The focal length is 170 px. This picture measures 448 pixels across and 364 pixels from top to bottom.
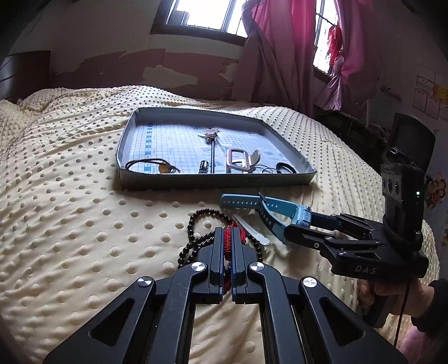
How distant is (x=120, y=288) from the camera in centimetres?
9.5

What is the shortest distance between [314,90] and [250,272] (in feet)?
5.049

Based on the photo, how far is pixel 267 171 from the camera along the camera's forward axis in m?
0.316

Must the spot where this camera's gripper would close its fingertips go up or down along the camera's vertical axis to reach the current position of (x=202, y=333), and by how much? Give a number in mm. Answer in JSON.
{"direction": "down", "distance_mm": 78}

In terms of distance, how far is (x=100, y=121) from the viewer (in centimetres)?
28.2

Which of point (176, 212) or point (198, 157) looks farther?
point (198, 157)

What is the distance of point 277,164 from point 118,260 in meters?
0.317

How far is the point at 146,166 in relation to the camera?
0.782ft

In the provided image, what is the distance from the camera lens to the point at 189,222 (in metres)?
0.169

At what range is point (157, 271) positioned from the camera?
12.0 centimetres

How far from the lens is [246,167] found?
0.249 meters

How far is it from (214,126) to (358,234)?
377 millimetres

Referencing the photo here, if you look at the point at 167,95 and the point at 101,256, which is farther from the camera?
the point at 167,95

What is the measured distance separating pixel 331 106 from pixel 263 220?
1375 mm

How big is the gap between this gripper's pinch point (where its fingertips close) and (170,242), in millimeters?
53

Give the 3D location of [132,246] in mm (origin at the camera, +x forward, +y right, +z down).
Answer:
(127, -80, 49)

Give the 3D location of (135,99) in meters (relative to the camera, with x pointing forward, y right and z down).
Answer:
(0.412, -0.267, -0.268)

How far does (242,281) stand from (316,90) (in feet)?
5.106

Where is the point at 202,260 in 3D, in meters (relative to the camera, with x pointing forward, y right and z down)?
(0.084, -0.012, 0.037)

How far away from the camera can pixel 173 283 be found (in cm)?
6.4

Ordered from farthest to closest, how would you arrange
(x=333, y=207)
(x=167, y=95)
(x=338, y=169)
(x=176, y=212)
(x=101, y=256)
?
1. (x=167, y=95)
2. (x=338, y=169)
3. (x=333, y=207)
4. (x=176, y=212)
5. (x=101, y=256)

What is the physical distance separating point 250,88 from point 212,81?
25.8 centimetres

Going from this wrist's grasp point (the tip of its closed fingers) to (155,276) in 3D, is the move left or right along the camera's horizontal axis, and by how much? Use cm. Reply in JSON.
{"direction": "left", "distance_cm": 5.5}

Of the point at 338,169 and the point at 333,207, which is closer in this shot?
the point at 333,207

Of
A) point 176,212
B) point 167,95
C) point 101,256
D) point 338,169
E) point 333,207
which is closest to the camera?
point 101,256

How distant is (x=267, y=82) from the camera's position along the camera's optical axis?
3.286ft

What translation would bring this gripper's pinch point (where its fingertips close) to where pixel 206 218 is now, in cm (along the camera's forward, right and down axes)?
(5.3, -2.0, -0.3)
